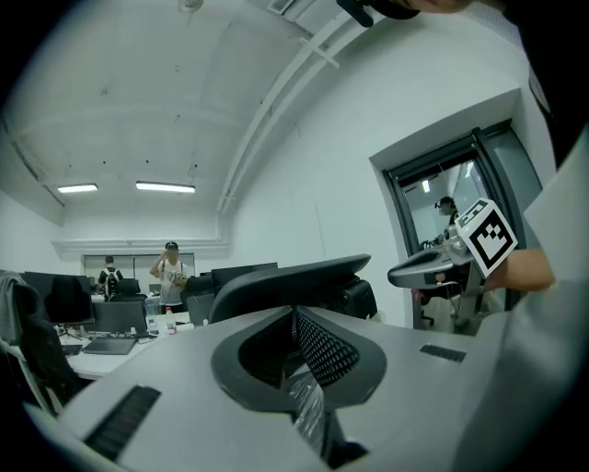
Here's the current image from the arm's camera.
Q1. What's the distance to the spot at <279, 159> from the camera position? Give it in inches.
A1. 70.2 in

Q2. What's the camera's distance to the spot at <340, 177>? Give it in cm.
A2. 101.7 cm

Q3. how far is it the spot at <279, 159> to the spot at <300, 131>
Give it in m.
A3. 0.495 m

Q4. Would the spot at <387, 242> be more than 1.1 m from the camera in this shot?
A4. No

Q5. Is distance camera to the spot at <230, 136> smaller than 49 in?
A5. No

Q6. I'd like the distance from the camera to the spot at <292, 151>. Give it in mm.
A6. 1538 mm

